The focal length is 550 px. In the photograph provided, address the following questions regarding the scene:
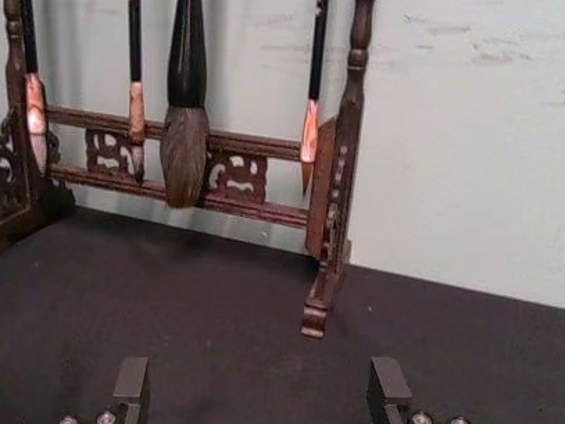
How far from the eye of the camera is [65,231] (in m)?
0.440

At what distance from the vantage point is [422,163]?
0.384 m

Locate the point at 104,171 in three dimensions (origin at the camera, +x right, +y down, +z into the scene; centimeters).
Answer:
(-13.3, -3.0, 39.9)

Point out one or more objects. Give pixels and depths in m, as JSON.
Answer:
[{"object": "wall", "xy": [265, 49], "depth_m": 0.389}]

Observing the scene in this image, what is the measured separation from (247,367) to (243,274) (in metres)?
0.102

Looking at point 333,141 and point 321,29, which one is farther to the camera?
point 333,141

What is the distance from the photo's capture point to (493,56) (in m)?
0.348

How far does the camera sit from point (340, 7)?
1.194 feet

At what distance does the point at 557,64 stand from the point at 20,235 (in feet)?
1.298

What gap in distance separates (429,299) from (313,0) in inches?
8.61

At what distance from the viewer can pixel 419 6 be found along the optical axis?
349 mm

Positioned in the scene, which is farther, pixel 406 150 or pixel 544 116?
pixel 406 150

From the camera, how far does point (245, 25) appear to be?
0.387 metres

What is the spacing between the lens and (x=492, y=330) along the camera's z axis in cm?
35.8

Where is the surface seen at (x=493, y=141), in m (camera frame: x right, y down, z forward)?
(0.136, -0.046, 0.366)

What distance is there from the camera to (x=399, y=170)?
39.1cm

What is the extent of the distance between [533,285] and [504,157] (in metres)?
0.093

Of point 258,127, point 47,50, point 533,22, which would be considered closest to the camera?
point 533,22
